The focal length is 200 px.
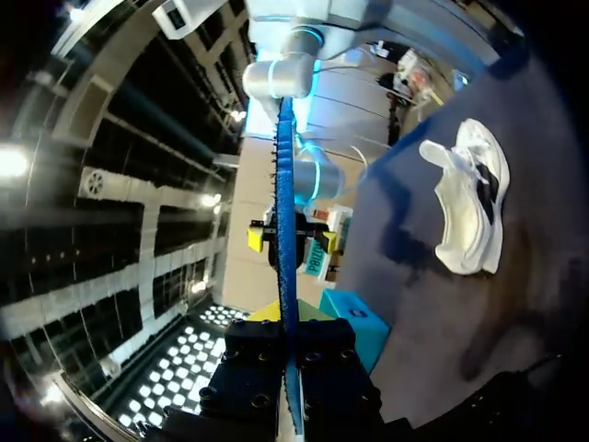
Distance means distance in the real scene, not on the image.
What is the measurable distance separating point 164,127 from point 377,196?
471.4 cm

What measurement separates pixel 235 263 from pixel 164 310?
4358 millimetres

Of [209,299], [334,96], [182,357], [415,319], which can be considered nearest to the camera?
[415,319]

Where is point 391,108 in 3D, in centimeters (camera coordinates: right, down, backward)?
(140.4, -166.8, -214.1)

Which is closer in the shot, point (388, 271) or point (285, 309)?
point (285, 309)

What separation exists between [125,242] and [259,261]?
129.77 inches

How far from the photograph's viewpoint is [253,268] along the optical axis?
2565 millimetres

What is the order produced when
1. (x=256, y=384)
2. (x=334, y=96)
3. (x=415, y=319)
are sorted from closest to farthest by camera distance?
1. (x=256, y=384)
2. (x=415, y=319)
3. (x=334, y=96)

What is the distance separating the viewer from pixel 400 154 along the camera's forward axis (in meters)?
0.608

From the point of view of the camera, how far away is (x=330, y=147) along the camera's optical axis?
2199 mm

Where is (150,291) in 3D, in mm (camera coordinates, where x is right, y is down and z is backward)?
(-3850, 1781, -4012)

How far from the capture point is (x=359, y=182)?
1.080m

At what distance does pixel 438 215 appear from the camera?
1.200 feet

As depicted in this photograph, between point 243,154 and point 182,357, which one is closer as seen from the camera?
point 243,154

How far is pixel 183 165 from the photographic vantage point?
4496mm

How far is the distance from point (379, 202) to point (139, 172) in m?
4.498

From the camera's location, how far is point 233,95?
507.9cm

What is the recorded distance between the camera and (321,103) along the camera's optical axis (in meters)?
2.145

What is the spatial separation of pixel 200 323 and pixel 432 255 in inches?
294.88

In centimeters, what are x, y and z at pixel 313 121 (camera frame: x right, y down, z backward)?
(25.5, -129.7, -216.6)

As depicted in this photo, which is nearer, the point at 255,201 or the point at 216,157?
the point at 255,201

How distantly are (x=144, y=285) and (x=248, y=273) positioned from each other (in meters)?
3.539

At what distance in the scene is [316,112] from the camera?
2.156 m
